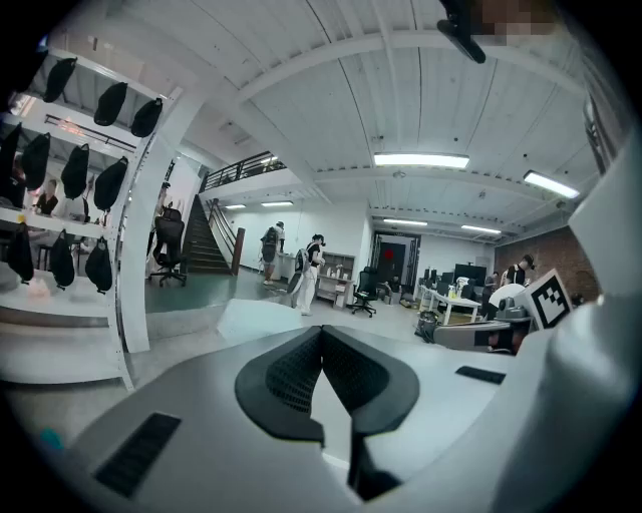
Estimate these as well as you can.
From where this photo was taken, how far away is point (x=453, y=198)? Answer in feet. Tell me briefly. Along the camera's viewing axis, point (x=453, y=198) is 8.8 feet out.
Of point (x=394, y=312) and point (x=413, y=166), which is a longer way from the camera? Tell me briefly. Ranking point (x=394, y=312) and point (x=413, y=166) by depth, the farther comes out as point (x=394, y=312).
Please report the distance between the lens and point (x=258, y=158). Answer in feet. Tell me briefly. Point (x=258, y=158) appears at a camera distance of 14.1 feet.
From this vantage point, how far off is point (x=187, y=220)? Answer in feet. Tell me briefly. The depth of point (x=187, y=220) is 8.3 feet.
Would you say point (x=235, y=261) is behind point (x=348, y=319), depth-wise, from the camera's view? yes
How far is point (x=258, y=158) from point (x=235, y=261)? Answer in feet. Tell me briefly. The actual distance between point (x=258, y=158) and point (x=235, y=261) is close to 11.1 feet.
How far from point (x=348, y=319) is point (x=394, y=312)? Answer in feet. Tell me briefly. The straight-line distance between point (x=394, y=312) and point (x=348, y=319) is 5.5 feet.
